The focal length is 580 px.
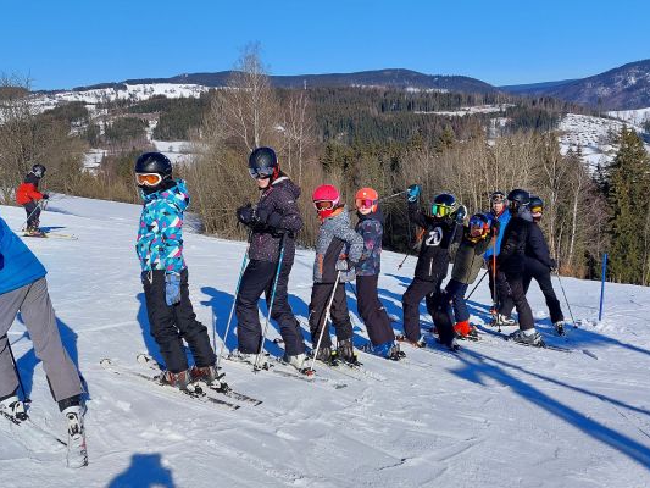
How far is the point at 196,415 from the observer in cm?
456

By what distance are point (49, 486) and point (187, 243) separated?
16.0 meters

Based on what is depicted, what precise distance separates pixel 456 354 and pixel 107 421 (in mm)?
4509

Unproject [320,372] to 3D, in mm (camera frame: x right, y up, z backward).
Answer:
(-50, -1335, -6073)

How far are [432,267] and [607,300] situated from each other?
814 centimetres

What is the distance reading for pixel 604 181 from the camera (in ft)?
178

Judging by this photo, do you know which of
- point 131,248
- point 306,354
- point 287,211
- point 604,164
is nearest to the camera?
point 287,211

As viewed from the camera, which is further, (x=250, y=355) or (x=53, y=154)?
(x=53, y=154)

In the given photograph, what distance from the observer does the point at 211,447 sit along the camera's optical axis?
157 inches

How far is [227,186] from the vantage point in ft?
111

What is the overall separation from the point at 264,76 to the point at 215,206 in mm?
8219

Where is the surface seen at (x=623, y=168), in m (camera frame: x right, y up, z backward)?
(25.90, 6.50, -50.11)

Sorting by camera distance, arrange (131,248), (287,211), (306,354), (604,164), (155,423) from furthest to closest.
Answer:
(604,164)
(131,248)
(306,354)
(287,211)
(155,423)

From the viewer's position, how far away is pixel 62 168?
43.8 metres

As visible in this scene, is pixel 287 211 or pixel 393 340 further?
pixel 393 340

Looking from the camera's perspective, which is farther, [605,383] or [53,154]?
[53,154]

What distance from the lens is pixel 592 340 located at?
8.90 m

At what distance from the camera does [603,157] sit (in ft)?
256

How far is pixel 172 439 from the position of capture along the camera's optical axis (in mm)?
4097

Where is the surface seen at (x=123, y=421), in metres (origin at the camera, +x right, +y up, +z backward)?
(-1.50, -1.32, -4.39)

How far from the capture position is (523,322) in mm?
8355

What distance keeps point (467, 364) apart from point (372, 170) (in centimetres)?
4894

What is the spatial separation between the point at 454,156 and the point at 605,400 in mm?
37503
